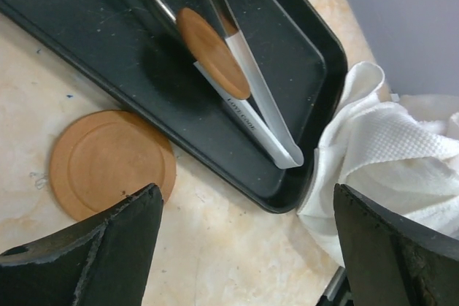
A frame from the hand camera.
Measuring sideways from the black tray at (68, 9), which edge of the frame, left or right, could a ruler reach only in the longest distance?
right

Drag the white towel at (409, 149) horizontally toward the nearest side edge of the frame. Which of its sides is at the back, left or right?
left

